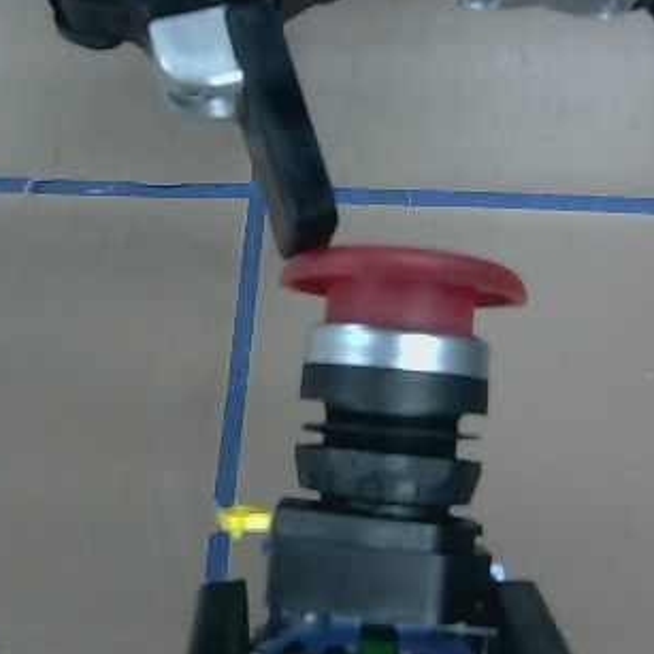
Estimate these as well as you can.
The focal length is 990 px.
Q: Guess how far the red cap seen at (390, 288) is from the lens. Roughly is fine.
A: 6 inches.
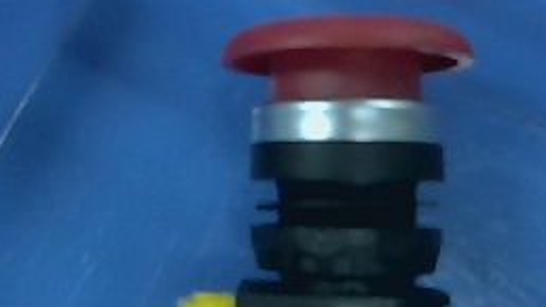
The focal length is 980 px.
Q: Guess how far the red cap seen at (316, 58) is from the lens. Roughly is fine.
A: 6 inches.
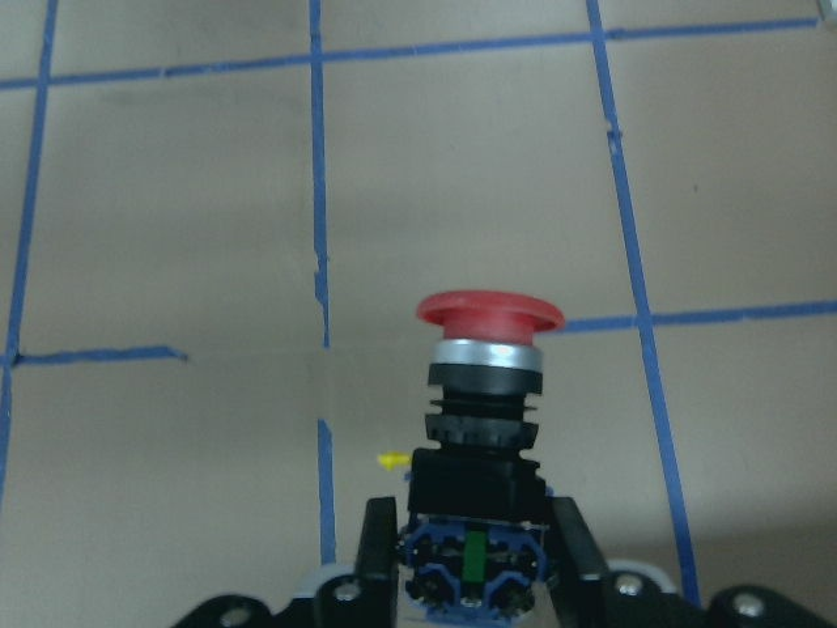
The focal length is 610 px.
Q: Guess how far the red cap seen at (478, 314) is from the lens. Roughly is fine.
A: 6 inches.
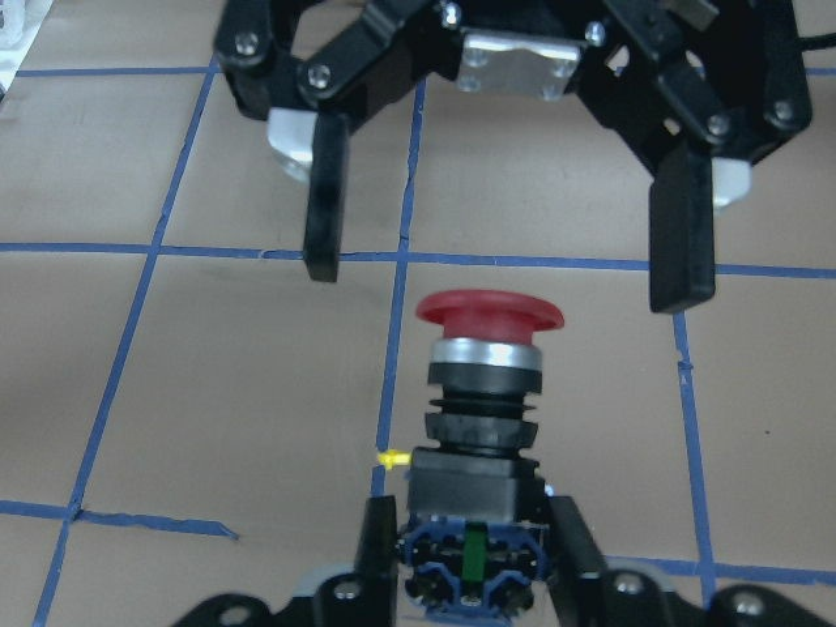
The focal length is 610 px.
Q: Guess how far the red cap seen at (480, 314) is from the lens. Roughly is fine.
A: 6 inches.
